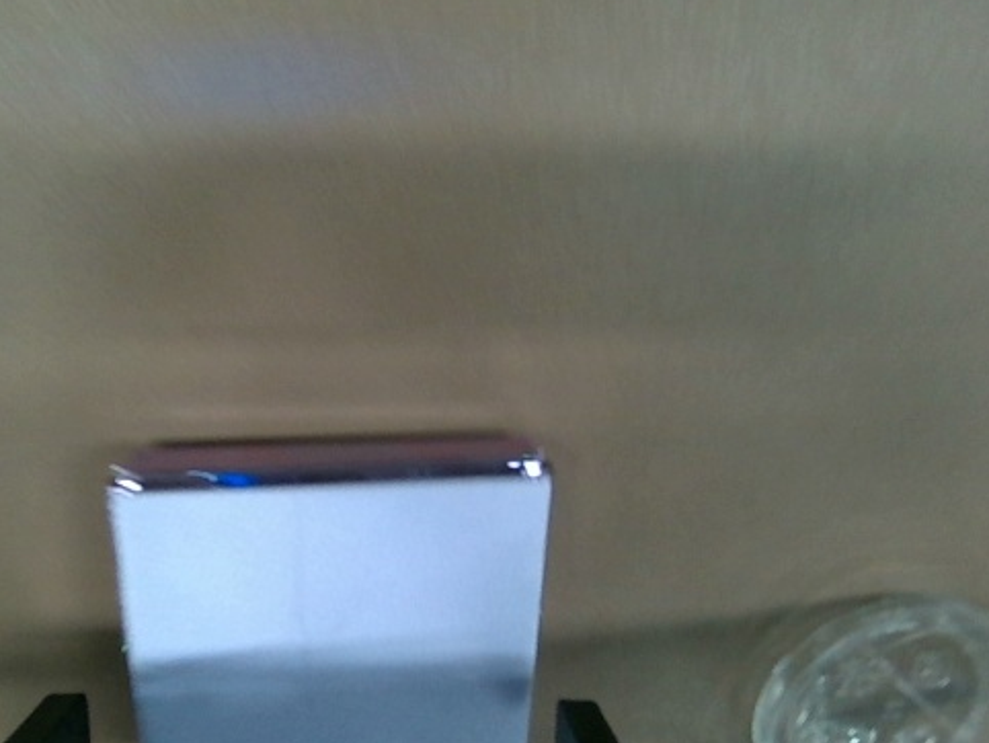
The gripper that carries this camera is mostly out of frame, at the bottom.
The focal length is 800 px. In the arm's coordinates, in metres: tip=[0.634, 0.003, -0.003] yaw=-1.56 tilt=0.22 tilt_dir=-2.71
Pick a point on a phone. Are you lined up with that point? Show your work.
Phone: pixel (329, 643)
Going straight down, the gripper lands at: (330, 719)
Gap right in the picture: about 0.000 m
Gap up in the picture: about 0.024 m
Picture right, in the arm's axes = (cos(yaw), sin(yaw)) = (cos(-1.56), sin(-1.56)) = (0.011, -1.000)
Picture up, in the arm's axes = (-sin(yaw), cos(yaw)) = (1.000, 0.011)
Move = gap right * picture right + gap up * picture up = 0.000 * (0.011, -1.000) + 0.024 * (1.000, 0.011) = (0.024, 0.000) m
Goal = tip + move = (0.634, 0.003) + (0.024, 0.000) = (0.658, 0.003) m
Distance to move = sqrt(0.024^2 + 0.000^2) = 0.024 m
Lined up (within 0.02 m)? 0.024 >= 0.02, so no
